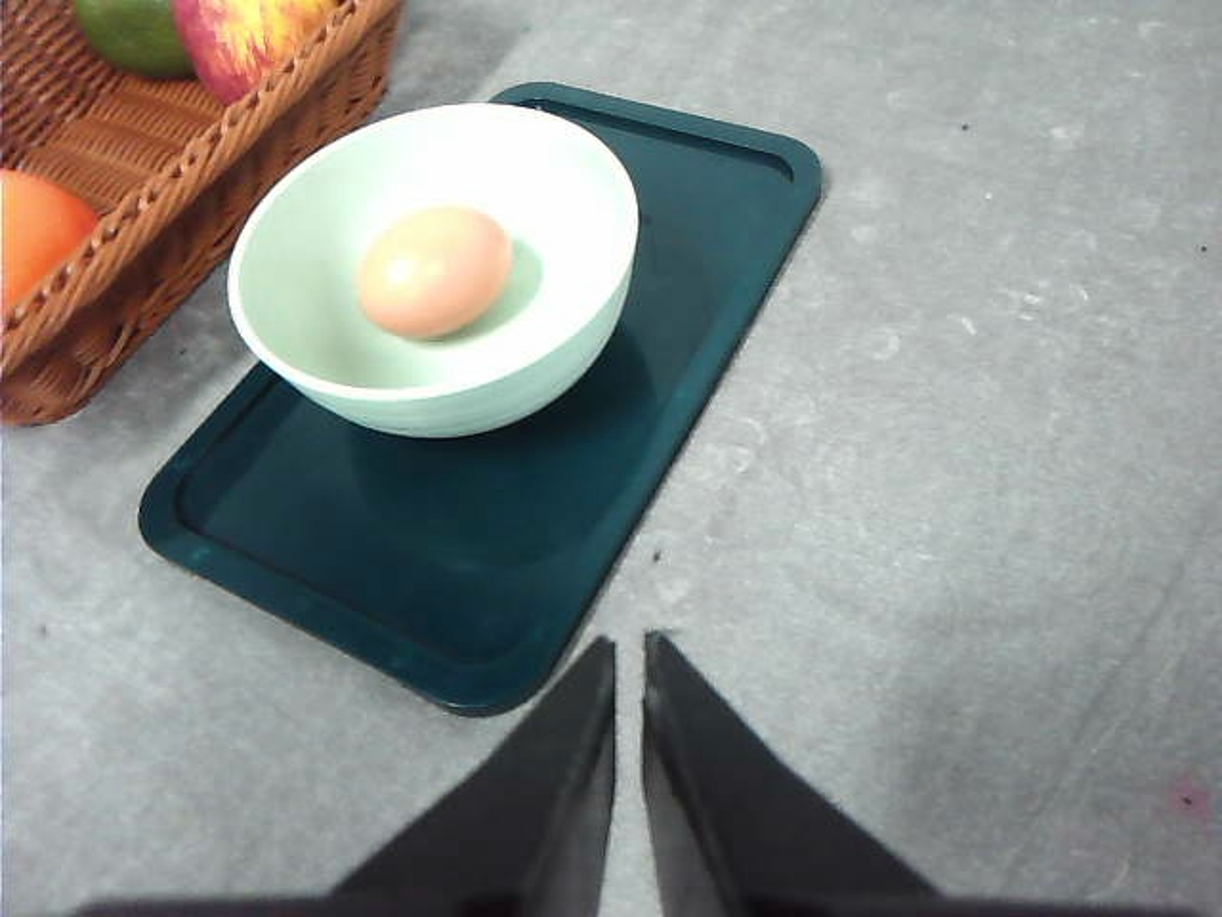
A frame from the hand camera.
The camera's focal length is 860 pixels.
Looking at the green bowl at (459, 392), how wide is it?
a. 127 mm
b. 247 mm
a

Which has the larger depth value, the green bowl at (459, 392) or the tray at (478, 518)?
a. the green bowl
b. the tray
b

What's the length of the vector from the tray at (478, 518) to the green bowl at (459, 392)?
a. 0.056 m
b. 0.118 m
a

